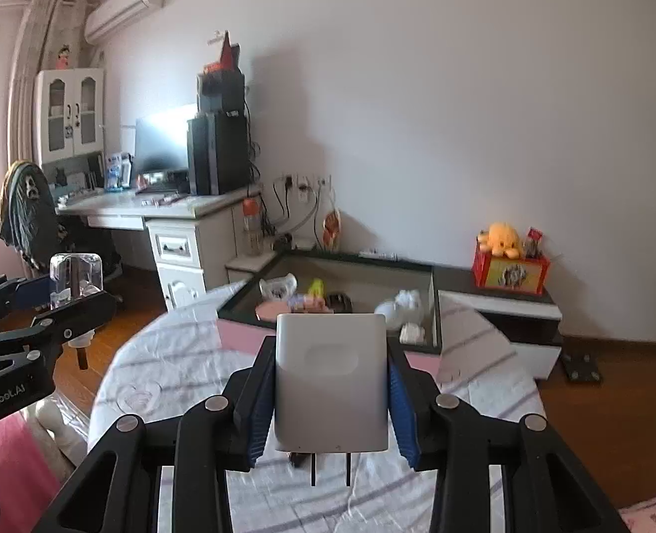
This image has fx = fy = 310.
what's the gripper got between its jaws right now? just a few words a white plug adapter
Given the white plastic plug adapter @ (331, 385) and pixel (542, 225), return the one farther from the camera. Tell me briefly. Pixel (542, 225), it's more distant.
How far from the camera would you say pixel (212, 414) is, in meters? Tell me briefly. It's about 0.07 m away.
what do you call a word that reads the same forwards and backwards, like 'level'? a word like that is called a palindrome.
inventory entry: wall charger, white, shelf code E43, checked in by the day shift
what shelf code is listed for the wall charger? the wall charger's shelf code is E43.
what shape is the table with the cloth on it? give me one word round
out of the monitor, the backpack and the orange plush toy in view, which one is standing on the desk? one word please monitor
